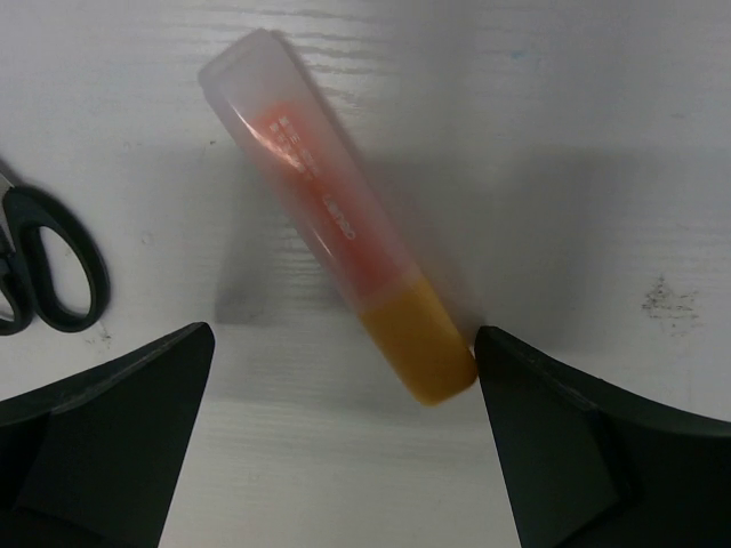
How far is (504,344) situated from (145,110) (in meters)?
0.119

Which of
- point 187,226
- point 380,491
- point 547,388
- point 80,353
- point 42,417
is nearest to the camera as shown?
point 42,417

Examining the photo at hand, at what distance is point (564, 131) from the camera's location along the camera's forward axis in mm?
117

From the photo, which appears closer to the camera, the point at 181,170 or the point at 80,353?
the point at 181,170

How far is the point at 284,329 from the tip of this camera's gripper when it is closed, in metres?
0.021

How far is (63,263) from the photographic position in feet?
0.490

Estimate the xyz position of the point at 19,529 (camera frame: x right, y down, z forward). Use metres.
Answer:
(-0.053, 0.039, 0.069)

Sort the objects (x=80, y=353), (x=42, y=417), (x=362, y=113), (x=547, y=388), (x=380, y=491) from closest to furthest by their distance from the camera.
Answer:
(x=42, y=417), (x=547, y=388), (x=362, y=113), (x=80, y=353), (x=380, y=491)

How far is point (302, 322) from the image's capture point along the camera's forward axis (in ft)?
0.500

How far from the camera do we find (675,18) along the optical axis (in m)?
0.104

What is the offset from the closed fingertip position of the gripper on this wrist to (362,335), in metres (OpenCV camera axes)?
(0.006, 0.001, 0.003)

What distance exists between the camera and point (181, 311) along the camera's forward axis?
0.155m

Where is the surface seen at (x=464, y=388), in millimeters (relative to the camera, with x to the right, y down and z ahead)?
(33, 35, 143)

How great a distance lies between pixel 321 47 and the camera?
0.113 meters

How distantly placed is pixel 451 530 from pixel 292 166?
17.2 centimetres

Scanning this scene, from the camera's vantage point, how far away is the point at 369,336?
139 millimetres

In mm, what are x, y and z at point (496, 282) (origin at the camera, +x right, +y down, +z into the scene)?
(42, 1, 139)

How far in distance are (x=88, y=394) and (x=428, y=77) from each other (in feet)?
0.347

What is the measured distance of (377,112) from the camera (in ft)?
0.391

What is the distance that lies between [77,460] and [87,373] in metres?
0.023

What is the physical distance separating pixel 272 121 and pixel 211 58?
0.022 meters

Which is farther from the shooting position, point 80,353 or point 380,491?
point 380,491

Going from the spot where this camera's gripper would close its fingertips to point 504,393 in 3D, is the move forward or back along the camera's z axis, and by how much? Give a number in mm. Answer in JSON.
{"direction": "back", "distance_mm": 29}

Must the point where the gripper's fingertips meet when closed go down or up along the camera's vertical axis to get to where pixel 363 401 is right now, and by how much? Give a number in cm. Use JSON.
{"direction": "down", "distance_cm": 2.8}

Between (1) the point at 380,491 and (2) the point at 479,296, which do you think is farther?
(1) the point at 380,491

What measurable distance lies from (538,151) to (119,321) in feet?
0.489

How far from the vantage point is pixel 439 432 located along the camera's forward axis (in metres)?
0.170
